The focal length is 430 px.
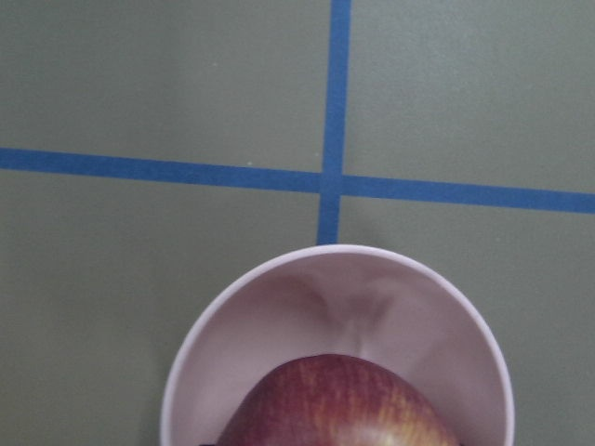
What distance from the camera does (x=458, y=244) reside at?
7.81 inches

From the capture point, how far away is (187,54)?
0.647 ft

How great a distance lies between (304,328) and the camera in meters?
0.18

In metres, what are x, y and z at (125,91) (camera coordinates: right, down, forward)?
(-0.078, -0.060, 0.195)

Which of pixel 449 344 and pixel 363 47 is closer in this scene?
pixel 449 344

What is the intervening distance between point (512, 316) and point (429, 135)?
0.09m

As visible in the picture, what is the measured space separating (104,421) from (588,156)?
0.825 feet

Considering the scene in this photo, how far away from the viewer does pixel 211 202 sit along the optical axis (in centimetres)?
19.4

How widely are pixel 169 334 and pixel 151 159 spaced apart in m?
0.08

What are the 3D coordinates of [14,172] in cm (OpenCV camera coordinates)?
(-12.6, -2.3, 19.1)

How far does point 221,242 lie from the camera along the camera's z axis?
0.19 m

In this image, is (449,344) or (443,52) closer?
(449,344)

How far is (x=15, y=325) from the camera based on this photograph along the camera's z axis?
0.19m

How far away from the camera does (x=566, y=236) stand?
0.659 ft

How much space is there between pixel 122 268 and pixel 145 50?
0.10 m

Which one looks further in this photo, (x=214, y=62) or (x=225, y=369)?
(x=214, y=62)

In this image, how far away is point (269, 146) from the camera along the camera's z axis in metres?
0.20

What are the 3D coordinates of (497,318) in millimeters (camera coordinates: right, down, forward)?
(92, 43, 197)

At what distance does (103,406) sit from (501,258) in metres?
0.19

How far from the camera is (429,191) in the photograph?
0.653 feet
